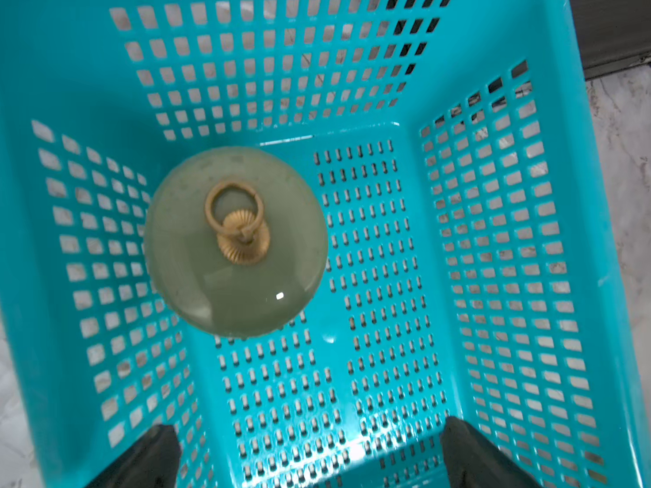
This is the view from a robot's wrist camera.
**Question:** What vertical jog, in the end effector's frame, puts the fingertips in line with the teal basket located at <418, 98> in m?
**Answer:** up: 0.093

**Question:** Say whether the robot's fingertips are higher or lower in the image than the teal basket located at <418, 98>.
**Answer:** lower

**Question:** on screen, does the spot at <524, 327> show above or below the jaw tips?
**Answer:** above

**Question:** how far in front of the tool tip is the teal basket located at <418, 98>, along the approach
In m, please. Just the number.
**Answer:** 0.173

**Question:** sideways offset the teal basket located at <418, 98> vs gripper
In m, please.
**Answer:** right: 0.074

